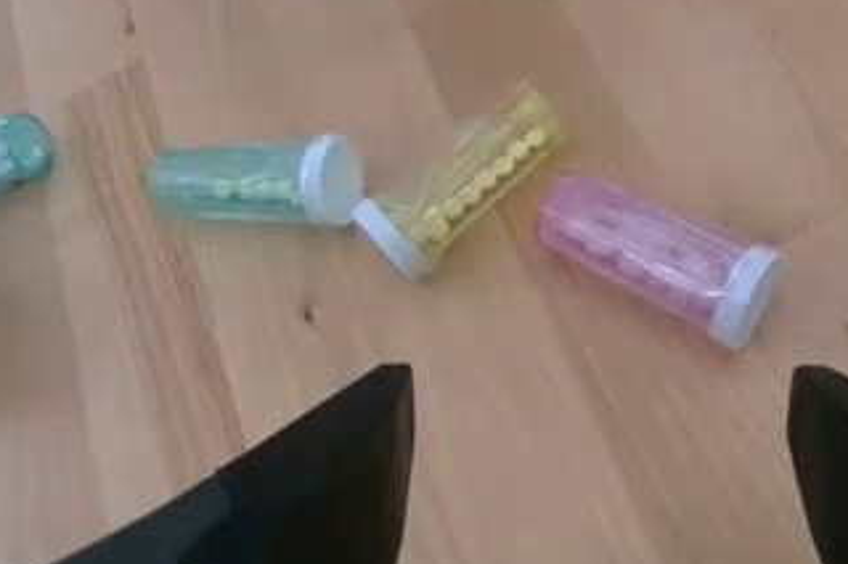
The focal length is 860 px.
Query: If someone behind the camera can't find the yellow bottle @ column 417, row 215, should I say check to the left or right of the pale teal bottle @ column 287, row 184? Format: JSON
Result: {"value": "right"}
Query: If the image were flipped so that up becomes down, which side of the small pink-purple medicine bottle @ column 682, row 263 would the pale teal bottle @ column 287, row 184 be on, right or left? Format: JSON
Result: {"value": "left"}
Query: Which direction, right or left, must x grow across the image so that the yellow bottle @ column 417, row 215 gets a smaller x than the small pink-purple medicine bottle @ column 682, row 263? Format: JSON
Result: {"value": "right"}
